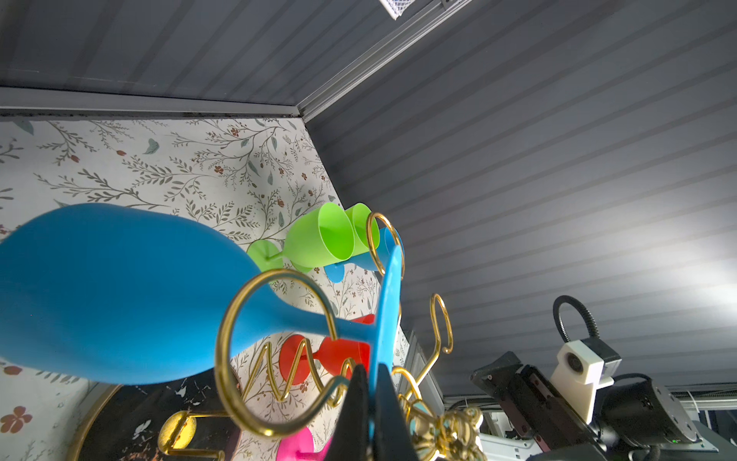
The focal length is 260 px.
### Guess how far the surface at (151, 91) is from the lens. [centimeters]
Roughly 38.7 cm from the viewpoint.

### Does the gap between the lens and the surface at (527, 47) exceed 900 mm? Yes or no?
No.

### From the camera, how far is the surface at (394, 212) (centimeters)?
Maybe 75.5 cm.

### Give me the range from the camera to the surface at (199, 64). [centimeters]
38.3 cm, roughly.

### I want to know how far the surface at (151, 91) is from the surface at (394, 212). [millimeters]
I get 565 mm.

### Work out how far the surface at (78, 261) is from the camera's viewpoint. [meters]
The camera is 0.100 m from the surface at (78, 261).

